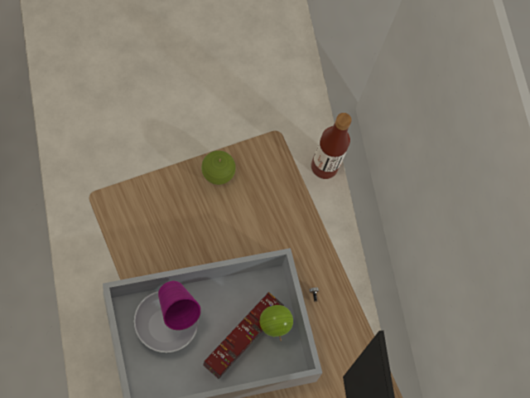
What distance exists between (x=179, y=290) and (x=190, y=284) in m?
0.116

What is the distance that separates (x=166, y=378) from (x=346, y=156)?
1406 mm

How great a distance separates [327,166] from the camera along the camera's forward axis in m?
2.392

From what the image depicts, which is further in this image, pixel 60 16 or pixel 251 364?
pixel 60 16

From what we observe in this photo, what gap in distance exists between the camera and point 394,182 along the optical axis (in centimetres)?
324.8

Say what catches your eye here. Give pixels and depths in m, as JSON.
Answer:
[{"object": "box", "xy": [238, 338], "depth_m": 2.260}]

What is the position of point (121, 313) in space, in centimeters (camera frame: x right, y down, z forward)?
(-28.6, 22.9, 228.9)

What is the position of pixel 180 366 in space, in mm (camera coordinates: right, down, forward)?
(-166, 329, 2264)

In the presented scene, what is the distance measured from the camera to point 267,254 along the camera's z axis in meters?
2.295

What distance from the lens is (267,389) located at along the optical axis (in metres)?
2.240

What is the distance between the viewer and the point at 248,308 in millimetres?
2324

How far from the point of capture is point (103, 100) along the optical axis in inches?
96.93

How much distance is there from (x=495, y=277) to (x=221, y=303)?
25.80 inches

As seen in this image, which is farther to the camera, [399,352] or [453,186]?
[399,352]

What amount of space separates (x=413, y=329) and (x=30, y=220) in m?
1.140

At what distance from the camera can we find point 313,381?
7.483 ft

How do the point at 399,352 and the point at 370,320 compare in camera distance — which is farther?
the point at 399,352

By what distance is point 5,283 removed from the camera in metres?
3.226
